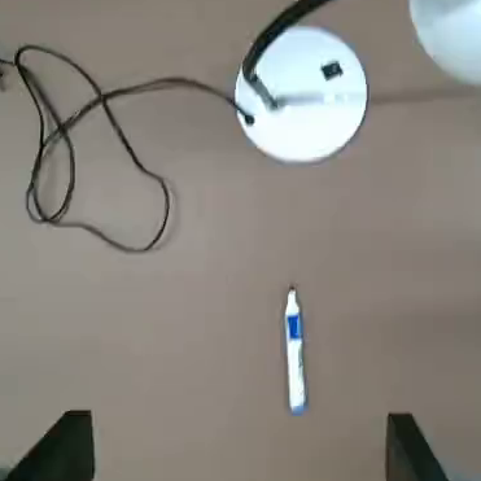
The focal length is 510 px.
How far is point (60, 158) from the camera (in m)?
0.56
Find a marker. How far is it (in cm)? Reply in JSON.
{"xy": [297, 393], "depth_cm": 53.9}
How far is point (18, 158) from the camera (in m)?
0.57
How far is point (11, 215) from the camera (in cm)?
57.0
